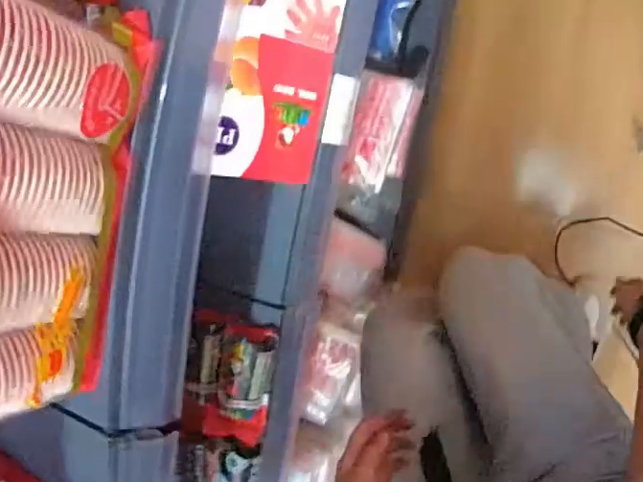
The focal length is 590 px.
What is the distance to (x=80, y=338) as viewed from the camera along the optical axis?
29.3 centimetres

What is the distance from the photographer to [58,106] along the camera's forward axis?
0.223 meters

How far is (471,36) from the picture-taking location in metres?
1.015

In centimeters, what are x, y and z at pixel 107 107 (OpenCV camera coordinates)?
(-9.8, -5.8, 25.0)

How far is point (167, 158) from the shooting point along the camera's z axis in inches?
11.99

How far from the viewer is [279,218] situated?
61.5 centimetres

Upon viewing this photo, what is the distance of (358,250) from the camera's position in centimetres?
95.8

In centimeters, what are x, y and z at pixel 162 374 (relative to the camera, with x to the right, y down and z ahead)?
(-9.6, 8.2, 34.1)

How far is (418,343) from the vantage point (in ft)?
2.400

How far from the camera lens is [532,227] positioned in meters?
1.043

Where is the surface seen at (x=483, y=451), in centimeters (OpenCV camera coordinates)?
(16.9, 23.1, 59.0)

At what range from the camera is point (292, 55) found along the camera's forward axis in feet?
1.744

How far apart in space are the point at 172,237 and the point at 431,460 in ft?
1.415
